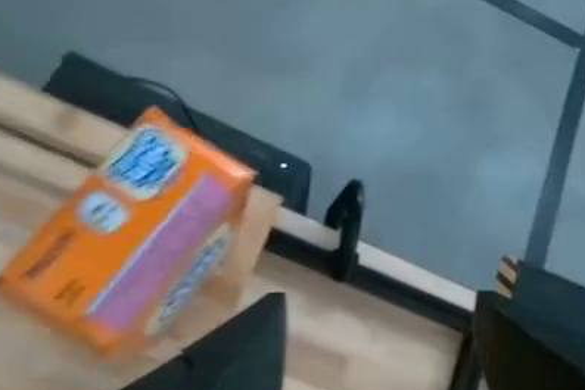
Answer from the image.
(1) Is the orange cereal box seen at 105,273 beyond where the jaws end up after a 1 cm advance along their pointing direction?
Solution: yes
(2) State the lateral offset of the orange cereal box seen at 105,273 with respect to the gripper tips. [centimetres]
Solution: left by 7.7 cm
